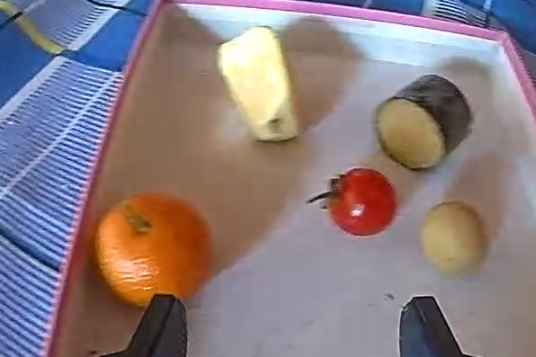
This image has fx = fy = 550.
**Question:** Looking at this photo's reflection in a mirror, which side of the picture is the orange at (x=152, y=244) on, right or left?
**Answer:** right

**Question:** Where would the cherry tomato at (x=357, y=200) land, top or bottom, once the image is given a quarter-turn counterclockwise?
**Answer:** top

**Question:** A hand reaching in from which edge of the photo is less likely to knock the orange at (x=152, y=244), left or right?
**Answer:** right

